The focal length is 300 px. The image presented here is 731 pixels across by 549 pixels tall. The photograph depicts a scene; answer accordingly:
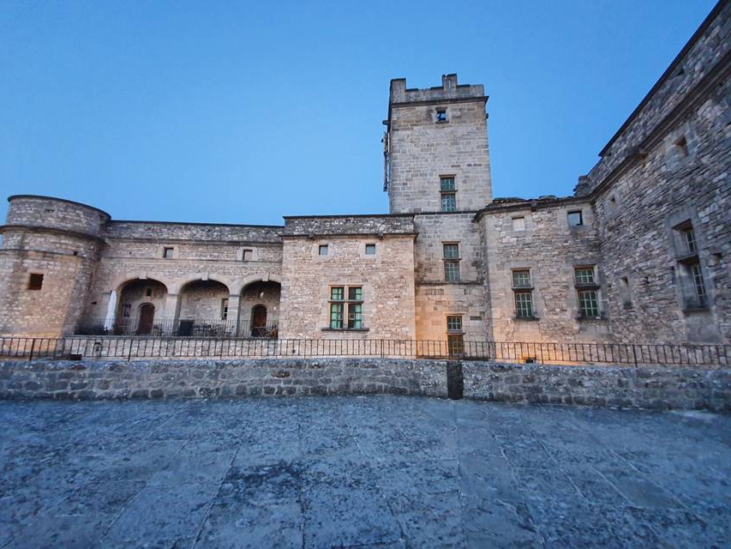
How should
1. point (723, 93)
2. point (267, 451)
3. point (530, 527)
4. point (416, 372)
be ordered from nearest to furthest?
point (530, 527), point (267, 451), point (416, 372), point (723, 93)

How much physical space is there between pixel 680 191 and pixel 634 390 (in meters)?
6.31

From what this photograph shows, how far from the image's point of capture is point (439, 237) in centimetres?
1455

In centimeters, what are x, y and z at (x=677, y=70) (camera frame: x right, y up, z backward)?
(863, 564, -839)

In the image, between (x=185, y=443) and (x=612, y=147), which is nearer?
(x=185, y=443)

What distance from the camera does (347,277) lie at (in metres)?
12.9

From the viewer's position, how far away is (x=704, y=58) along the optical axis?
7442 millimetres

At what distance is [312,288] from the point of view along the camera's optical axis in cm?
1279

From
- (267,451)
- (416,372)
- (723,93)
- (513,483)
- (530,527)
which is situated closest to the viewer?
(530,527)

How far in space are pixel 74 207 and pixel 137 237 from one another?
2.79 meters

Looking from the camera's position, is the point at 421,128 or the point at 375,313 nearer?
the point at 375,313

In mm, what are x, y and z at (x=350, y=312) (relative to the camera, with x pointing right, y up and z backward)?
(-640, -1631, -12709)

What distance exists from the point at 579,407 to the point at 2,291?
20.9 metres

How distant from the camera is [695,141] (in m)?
7.65

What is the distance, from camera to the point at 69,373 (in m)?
5.15

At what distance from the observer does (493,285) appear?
40.1 ft

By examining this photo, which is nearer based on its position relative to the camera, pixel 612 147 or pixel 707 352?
pixel 707 352

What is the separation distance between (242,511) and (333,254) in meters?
11.2

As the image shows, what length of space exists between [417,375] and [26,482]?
5.19m

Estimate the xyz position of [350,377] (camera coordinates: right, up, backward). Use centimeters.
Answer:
(-30, -204, -586)

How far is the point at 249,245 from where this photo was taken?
16.1m

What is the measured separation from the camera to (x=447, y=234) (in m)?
14.6

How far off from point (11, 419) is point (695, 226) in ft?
46.3
